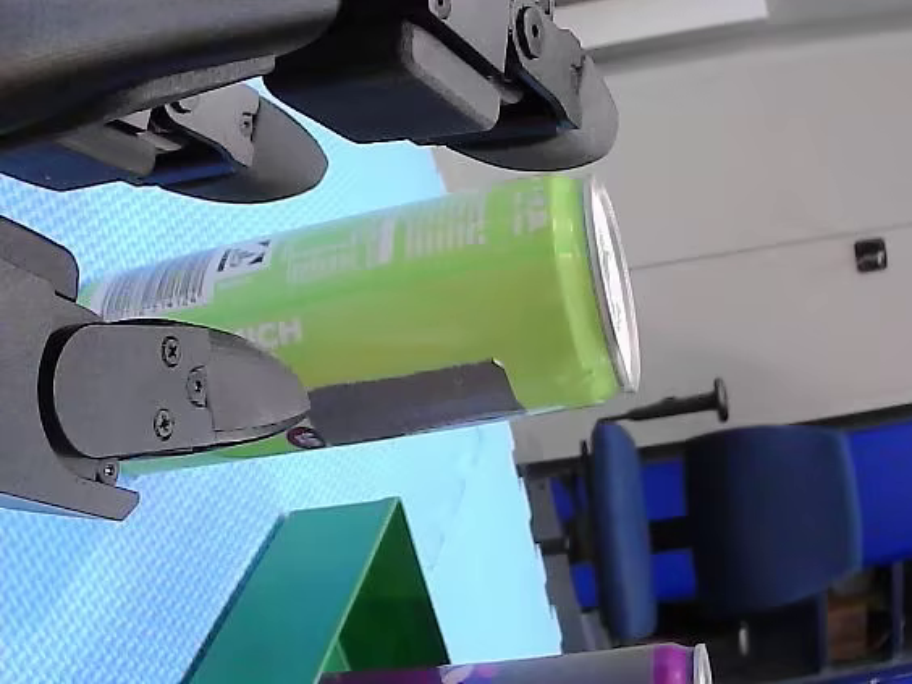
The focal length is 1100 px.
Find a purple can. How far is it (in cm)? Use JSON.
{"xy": [663, 655], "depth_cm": 32.5}
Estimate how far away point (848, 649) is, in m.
2.867
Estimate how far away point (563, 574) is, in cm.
269.0
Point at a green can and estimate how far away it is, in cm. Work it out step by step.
Position in the image: (458, 308)
Opposite edges: (340, 221), (389, 435)
Apparent size = sqrt((389 - 340)^2 + (435 - 221)^2) = 220 px
Real size ≈ 5.3 cm
Depth = focal length * real size / apparent size = 1100 * 5.3 / 220 = 26.5 cm
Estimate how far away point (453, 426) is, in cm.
26.4
